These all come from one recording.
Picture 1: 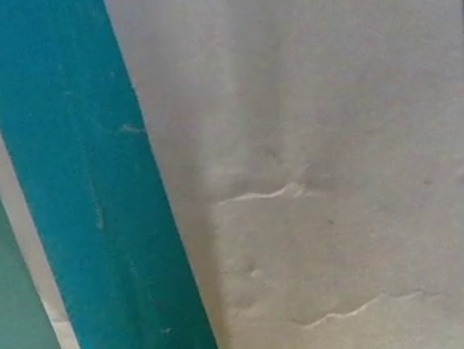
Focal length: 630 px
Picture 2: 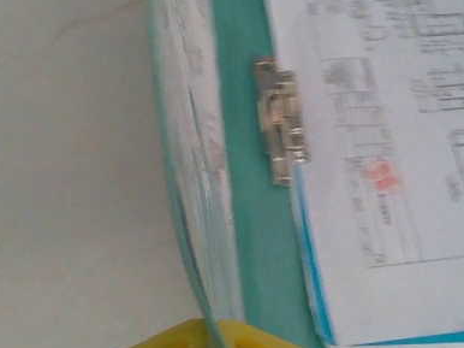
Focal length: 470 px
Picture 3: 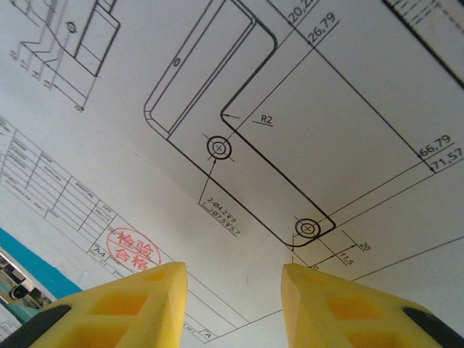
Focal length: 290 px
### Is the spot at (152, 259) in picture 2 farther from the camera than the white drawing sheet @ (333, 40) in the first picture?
Yes.

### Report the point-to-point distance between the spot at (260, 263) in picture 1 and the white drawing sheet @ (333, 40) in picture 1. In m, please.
0.03 m.

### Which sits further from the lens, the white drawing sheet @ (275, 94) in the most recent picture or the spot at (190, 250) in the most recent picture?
The spot at (190, 250) in the most recent picture.

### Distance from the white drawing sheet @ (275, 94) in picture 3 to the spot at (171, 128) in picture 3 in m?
0.03 m.

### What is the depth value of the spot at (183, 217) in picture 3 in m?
0.11 m.

